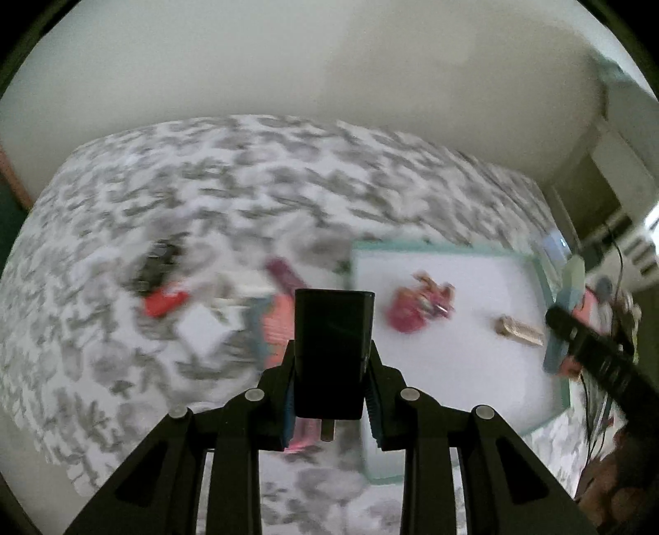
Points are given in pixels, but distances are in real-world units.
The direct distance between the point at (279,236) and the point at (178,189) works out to 7.3 inches.
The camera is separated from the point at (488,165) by 16.1 inches.
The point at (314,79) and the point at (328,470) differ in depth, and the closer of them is the point at (328,470).
